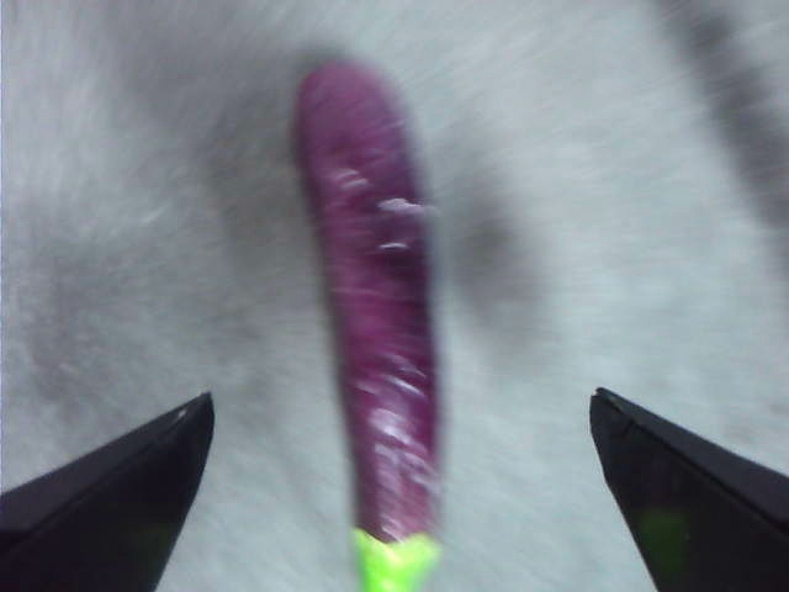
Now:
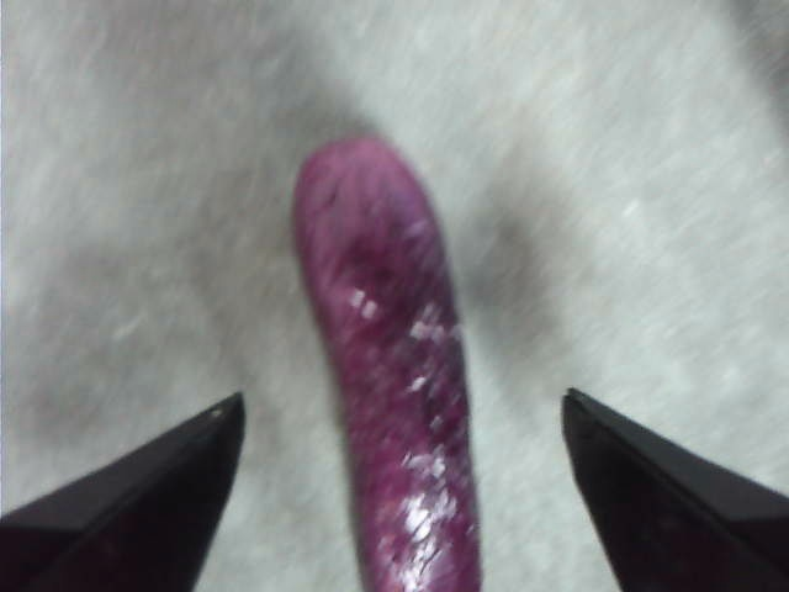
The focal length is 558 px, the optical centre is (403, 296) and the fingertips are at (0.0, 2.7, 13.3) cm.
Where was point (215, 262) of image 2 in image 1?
[227, 166]
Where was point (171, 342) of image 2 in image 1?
[188, 230]
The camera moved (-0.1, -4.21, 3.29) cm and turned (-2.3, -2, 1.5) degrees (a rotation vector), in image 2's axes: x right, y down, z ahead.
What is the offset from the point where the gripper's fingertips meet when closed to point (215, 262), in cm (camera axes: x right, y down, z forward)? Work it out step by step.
Same point in image 1: (227, 166)
Lens distortion: small
With the camera's turn undone = (227, 166) rotated by (2.3, 2, -1.5) degrees = (243, 148)
Disparity in y = 148 - 262 = -114 px
Pixels from centre = 148 - 296 = -148 px
Depth = (focal length · move down - pixels from centre · move ahead) / disparity = (558 · (-4.21) - (-148) · 3.29) / (-114) = (-2349.18 - (-486.92)) / (-114) = -1862.26 / (-114) = 16.3 cm
Right of the camera = (x - centre x) · depth / focal length = (215 - 403) · 16.3 / 558 = -5.5 cm
Down from the camera = (y - centre y) · depth / focal length = (262 - 296) · 16.3 / 558 = -1.0 cm
Offset = (right, down, depth) - fingertips = (-5.5, -1.0, 16.3) - (0.0, 2.7, 13.3) = (-5.5, -3.7, 3.0) cm
Would the fingertips close on that exact spot? no
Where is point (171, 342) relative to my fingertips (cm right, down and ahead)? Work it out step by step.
Same point in image 1: (188, 230)
Lens distortion: small
With the camera's turn undone = (188, 230) rotated by (2.3, 2, -1.5) degrees = (207, 214)
Disparity in y = 214 - 342 = -128 px
Pixels from centre = 214 - 296 = -82 px
Depth = (focal length · move down - pixels from centre · move ahead) / disparity = (558 · (-4.21) - (-82) · 3.29) / (-128) = (-2349.18 - (-269.78)) / (-128) = -2079.4 / (-128) = 16.2 cm
Right of the camera = (x - centre x) · depth / focal length = (171 - 403) · 16.2 / 558 = -6.7 cm
Down from the camera = (y - centre y) · depth / focal length = (342 - 296) · 16.2 / 558 = 1.3 cm
Offset = (right, down, depth) - fingertips = (-6.7, 1.3, 16.2) - (0.0, 2.7, 13.3) = (-6.7, -1.4, 2.9) cm
Would the fingertips close on that exact spot? no
